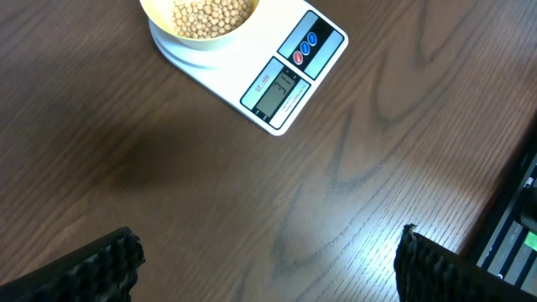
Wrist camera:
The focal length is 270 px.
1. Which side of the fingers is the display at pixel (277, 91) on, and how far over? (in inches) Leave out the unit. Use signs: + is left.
-0.3
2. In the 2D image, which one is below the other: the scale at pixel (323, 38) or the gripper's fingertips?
the gripper's fingertips
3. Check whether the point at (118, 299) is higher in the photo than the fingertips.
no
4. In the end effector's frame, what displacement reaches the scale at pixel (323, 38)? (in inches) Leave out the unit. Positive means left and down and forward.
[-2.4, -2.0, 10.9]
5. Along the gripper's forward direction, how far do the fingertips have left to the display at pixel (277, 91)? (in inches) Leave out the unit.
9.4
